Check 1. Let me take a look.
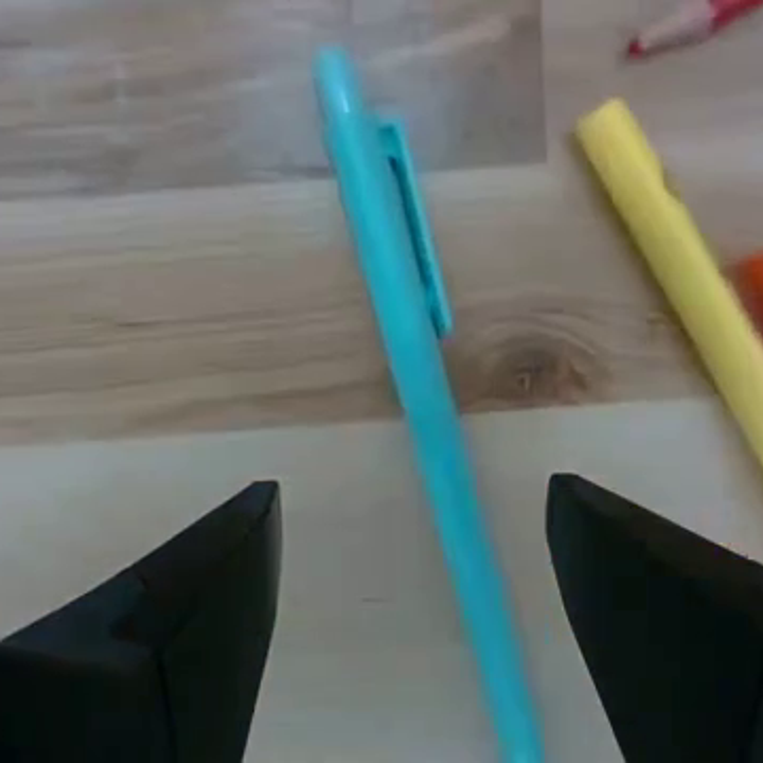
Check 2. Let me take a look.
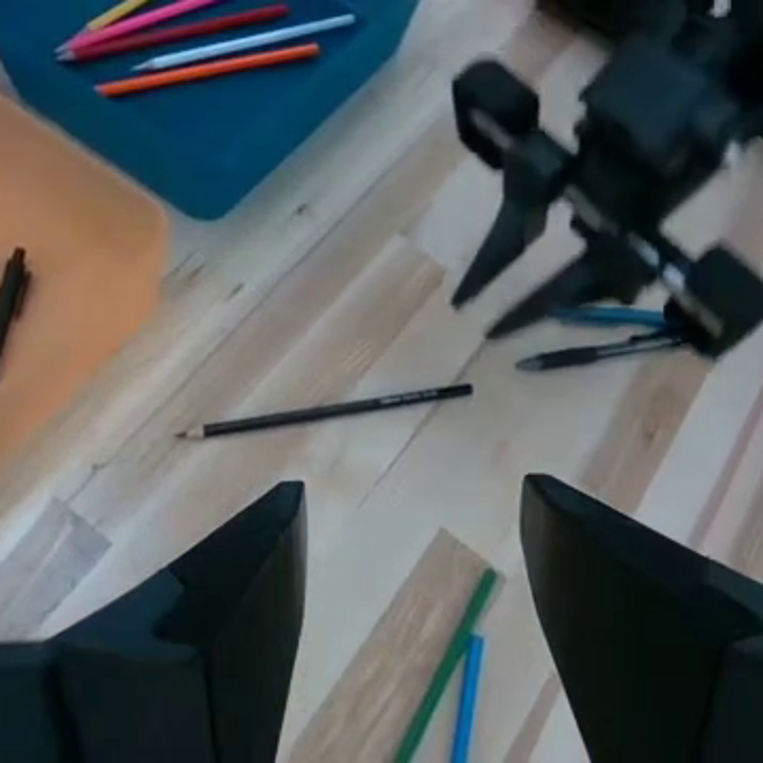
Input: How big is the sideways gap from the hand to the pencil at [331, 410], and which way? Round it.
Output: 2 cm left, roughly.
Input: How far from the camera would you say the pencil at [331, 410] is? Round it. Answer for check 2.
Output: It's 40 cm away.
